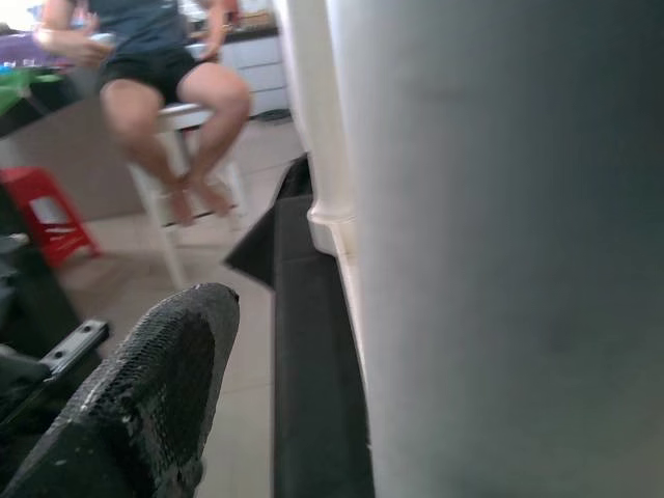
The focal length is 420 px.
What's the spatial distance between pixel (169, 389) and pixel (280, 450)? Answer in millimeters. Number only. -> 184
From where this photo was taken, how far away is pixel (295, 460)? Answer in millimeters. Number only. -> 223
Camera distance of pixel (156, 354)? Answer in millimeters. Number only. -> 70
